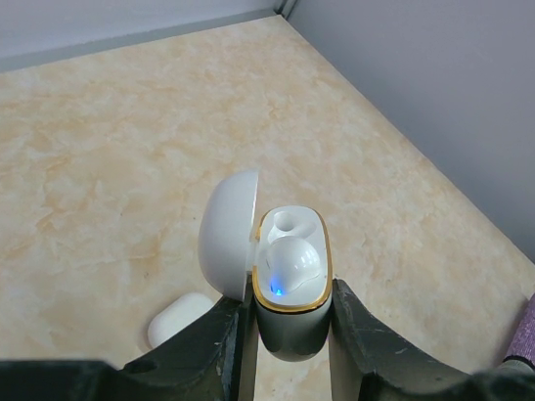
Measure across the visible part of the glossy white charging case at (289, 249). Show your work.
Physical span ≈ 3.5 cm
Opposite edges: (234, 298), (322, 220)
Span in the image = √((322 - 234)² + (298 - 220)²) = 118 px
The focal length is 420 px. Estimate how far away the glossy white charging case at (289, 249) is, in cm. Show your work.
Depth = focal length × physical span / span in the image = 420 × 3.5 / 118 = 12.5 cm
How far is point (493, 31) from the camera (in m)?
0.678
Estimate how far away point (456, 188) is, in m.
0.766
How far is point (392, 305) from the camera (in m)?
0.531
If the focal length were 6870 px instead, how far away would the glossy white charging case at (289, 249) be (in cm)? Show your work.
Depth = focal length × physical span / span in the image = 6870 × 3.5 / 118 = 203.8 cm
